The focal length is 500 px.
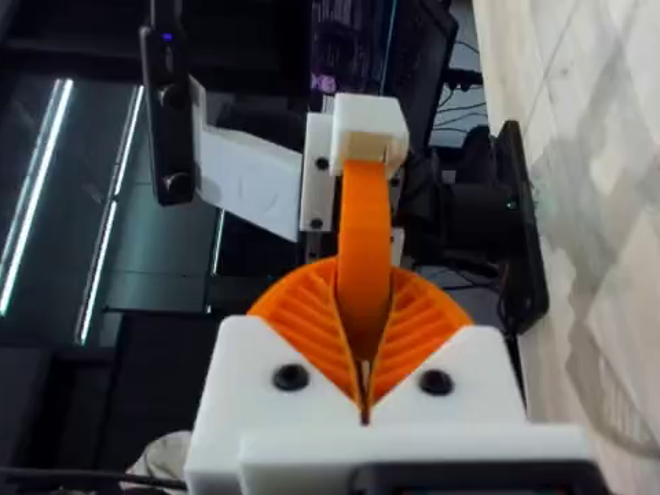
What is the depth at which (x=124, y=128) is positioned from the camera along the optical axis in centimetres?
317.1

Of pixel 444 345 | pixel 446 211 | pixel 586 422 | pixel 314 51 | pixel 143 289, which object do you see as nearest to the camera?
pixel 444 345

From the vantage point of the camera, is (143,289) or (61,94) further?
(61,94)

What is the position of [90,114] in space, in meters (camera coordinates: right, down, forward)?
(-1.477, -0.821, 3.156)

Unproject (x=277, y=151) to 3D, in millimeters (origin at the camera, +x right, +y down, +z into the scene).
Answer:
(-35, -63, 334)

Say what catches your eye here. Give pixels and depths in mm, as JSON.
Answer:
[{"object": "holder", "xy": [367, 129], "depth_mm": 241}]

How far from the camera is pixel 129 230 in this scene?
2996 mm

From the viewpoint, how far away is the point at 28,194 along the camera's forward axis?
2909mm

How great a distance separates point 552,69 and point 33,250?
302.3 cm

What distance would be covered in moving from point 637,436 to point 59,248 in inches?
121.55

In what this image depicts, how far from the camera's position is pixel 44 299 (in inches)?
108.48

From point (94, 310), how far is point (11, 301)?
40.5 cm

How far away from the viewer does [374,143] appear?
241 mm

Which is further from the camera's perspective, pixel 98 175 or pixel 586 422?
pixel 98 175

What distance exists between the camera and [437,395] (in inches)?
5.03

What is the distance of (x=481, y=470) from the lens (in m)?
0.103

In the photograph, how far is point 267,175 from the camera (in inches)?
13.05

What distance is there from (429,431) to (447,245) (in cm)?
33.5
